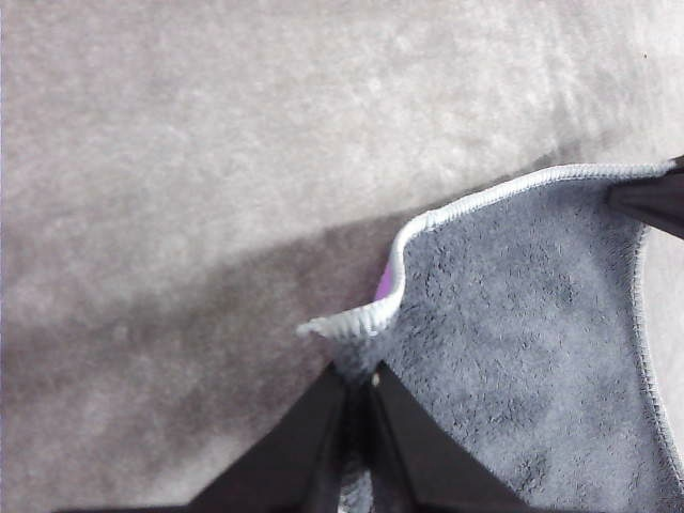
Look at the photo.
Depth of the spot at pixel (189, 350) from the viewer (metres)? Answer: In camera coordinates, the spot at pixel (189, 350) has a depth of 0.124 m.
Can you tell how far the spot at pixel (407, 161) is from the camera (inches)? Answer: The camera is separated from the spot at pixel (407, 161) by 6.9 in.
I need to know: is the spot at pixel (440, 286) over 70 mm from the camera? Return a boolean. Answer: true
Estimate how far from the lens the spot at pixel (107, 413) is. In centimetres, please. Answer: The range from the camera to the spot at pixel (107, 413) is 11.2 cm.
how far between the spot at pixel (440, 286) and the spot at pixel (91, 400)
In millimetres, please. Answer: Measured point to point, the spot at pixel (440, 286) and the spot at pixel (91, 400) are 114 mm apart.
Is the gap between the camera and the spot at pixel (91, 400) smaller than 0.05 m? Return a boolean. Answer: false
